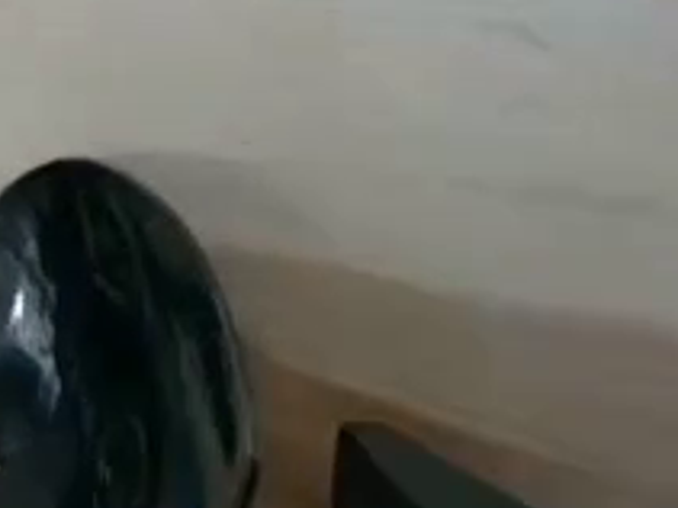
- Give the 3D distance separating the spot at column 4, row 229 and the spot at column 297, row 265.
A) 0.7in
B) 0.4in
C) 0.2in
D) 1.5in
- D) 1.5in
- At what distance from the camera does the spot at column 4, row 229 appear?
A) 46.2in
B) 10.5in
C) 22.1in
D) 5.0in
- D) 5.0in
- Camera-to-spot at column 538, row 307 range?
A) 2.4in
B) 4.3in
- B) 4.3in
- Kindly provide the distance between the spot at column 329, row 352 and the spot at column 470, row 371.
A) 0.6in
B) 1.3in
- A) 0.6in
- What's the distance from my viewpoint to the spot at column 168, row 36?
A) 1.3in
B) 0.6in
C) 2.5in
D) 5.1in
- D) 5.1in
- Depth of the spot at column 297, row 265 from the viewer?
A) 4.8in
B) 6.7in
- A) 4.8in
